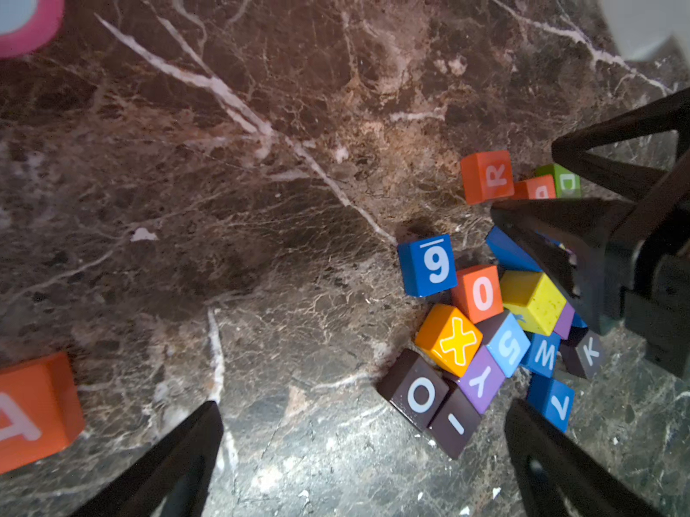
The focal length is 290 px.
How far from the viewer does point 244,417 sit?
0.474 feet

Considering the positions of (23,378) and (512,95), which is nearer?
(23,378)

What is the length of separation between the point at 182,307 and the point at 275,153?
81 millimetres

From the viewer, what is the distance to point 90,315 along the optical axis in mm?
124

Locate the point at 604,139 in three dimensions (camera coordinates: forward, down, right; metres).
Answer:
(0.149, -0.061, 0.143)

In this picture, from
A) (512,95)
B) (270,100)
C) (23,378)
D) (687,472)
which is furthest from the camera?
(687,472)

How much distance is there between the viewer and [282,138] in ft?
0.495

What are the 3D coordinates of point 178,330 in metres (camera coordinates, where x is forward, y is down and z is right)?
(0.135, 0.030, -0.074)

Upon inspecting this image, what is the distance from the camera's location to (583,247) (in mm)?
106

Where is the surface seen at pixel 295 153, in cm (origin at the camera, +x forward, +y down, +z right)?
(15.3, -5.2, -2.6)

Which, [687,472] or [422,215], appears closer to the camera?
[422,215]

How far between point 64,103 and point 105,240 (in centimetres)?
5.3

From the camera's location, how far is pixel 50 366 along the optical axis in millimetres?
111

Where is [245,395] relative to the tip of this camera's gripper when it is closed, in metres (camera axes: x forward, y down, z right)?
(0.048, 0.014, -0.053)

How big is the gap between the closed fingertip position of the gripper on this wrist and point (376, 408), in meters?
0.081

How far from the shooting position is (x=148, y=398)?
0.131 metres

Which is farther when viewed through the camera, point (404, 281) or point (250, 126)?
point (404, 281)

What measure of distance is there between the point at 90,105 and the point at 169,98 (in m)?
0.029

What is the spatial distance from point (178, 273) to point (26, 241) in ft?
0.169

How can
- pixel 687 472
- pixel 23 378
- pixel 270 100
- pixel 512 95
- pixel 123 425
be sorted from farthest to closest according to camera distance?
pixel 687 472 → pixel 512 95 → pixel 270 100 → pixel 123 425 → pixel 23 378

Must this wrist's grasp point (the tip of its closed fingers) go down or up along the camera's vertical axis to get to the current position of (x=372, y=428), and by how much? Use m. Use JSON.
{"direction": "down", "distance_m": 0.043}

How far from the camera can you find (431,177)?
0.184 m

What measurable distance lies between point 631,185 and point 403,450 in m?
0.196

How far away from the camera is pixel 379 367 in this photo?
17.0cm

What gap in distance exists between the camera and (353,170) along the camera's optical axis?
6.49 inches

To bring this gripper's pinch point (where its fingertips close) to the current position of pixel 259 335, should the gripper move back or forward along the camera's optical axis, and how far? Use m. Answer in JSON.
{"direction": "forward", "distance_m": 0.051}

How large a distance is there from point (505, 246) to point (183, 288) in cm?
19.2
